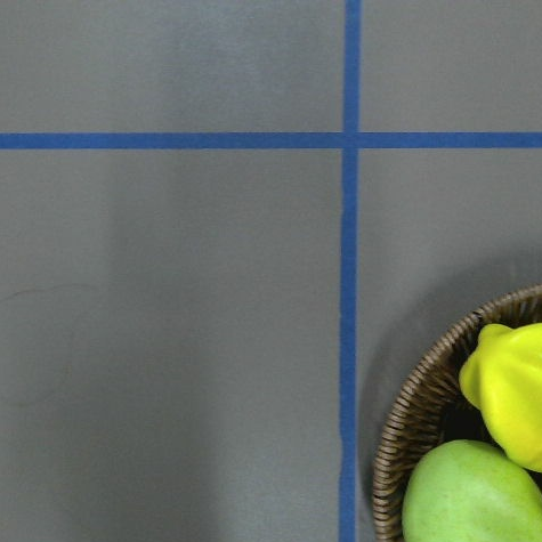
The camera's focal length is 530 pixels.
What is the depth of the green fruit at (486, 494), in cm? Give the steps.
Real size ≈ 6.4 cm
Edge pixels: (405, 494), (541, 494)
Apparent size = 541 - 405 = 136 px
Distance from the camera = focal length * real size / apparent size = 530 * 6.4 / 136 = 24.9 cm
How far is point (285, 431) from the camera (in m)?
0.323
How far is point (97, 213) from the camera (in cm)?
32.5
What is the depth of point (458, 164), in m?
0.340
